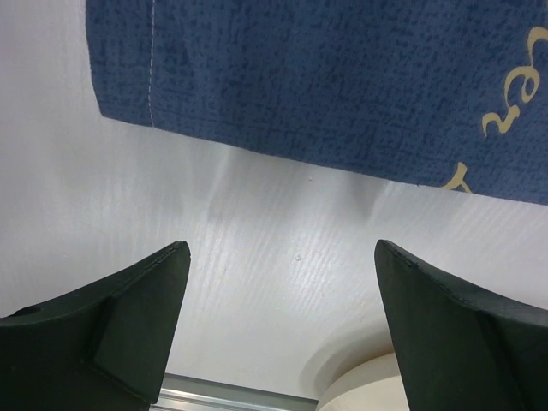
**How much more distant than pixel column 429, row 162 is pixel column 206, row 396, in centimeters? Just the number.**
16.2

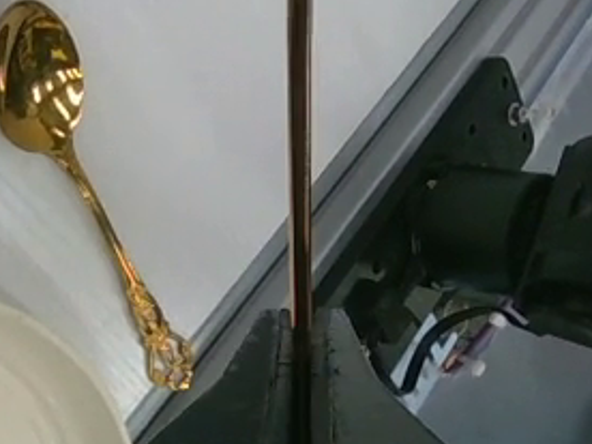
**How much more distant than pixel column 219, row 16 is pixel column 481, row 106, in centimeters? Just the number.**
13.0

